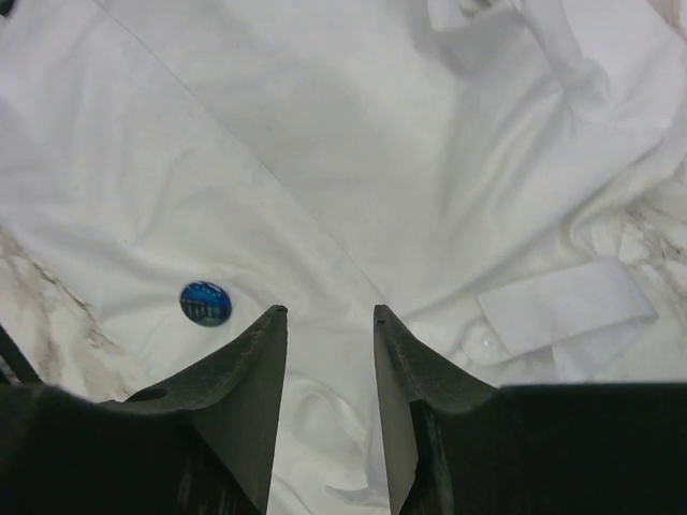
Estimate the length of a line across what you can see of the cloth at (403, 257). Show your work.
Real size ≈ 46.6 cm
Endpoints: (33, 257), (616, 257)
Apparent size = 616 − 33 = 583 px
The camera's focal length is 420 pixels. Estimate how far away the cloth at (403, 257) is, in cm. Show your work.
Distance = focal length × real size / apparent size = 420 × 46.6 / 583 = 33.6 cm
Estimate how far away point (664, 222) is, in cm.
30.2
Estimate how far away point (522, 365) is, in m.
0.303
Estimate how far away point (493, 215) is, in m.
0.288
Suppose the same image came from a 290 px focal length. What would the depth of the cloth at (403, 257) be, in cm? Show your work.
Distance = focal length × real size / apparent size = 290 × 46.6 / 583 = 23.2 cm
